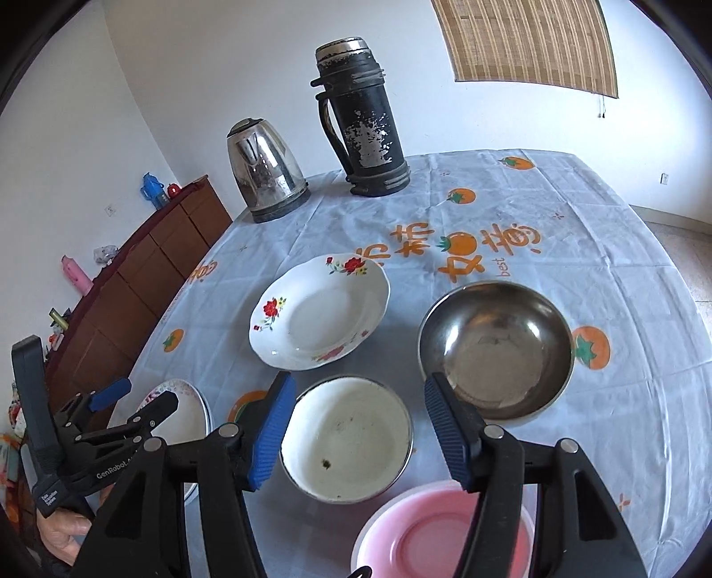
1. Checking: how far is the spot at (384, 301) from my camera right now (cm)? Tell me briefly.
It's about 29.0 centimeters away.
2. How much distance separates the camera from the spot at (564, 212) (cm)? Tell me briefly.
The depth is 34.3 centimeters.
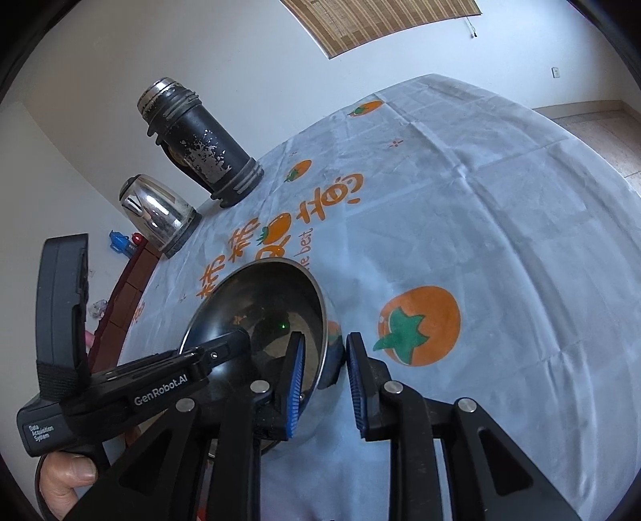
3. Checking: how far is the spot at (185, 293) from my camera right now (cm)? Tell me briefly.
It's about 37.5 centimeters away.
4. How much distance separates the camera from the spot at (240, 282) (cm)? Tell me briefly.
The depth is 17.8 centimeters.
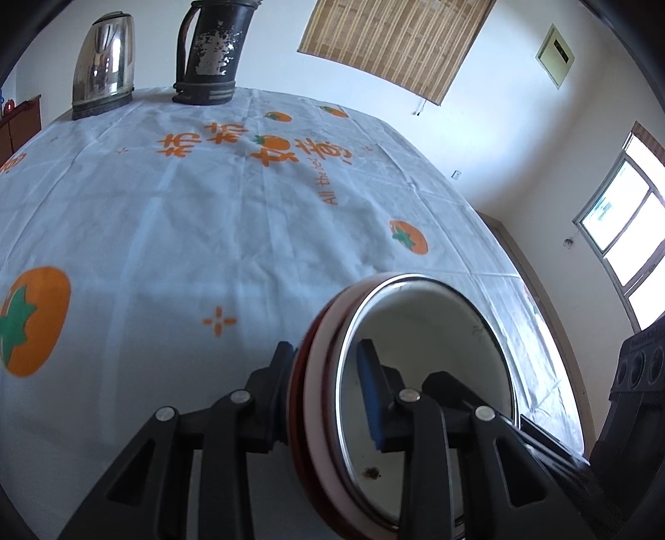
5. Checking: how far is the spot at (405, 192) from my camera right now (cm)? Tell me briefly.
It's about 34.7 centimeters away.
6. How much distance separates the camera from the spot at (203, 199) (cm)? Tell me briefly.
The depth is 20.1 centimeters.
